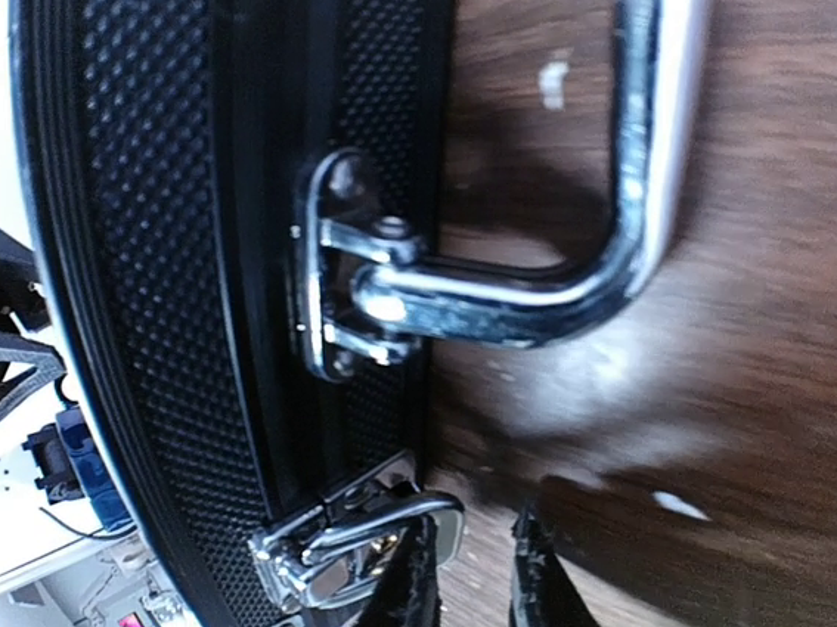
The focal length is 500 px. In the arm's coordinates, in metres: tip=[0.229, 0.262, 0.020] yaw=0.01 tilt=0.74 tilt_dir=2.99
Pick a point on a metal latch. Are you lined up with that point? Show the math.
Metal latch: at (322, 558)
Going straight down, the gripper lands at: (505, 517)
Offset right in the picture ≈ -0.013 m
Offset up in the picture ≈ 0.006 m (measured parallel to the ground, though from here the point appears below the landing spot)
Picture right, in the arm's axes = (cos(yaw), sin(yaw)) = (cos(0.01), sin(0.01)) = (1.000, 0.010)
Picture up, in the arm's axes = (-sin(yaw), cos(yaw)) = (-0.010, 1.000)
Move = offset right × picture right + offset up × picture up = -0.013 × (1.000, 0.010) + 0.006 × (-0.010, 1.000) = (-0.013, 0.006) m
Goal = tip + move = (0.229, 0.262) + (-0.013, 0.006) = (0.216, 0.268) m
Distance to move = √((-0.013)² + 0.006²) = 0.014 m
Lined up (within 0.02 m)? 0.014 < 0.02, so yes
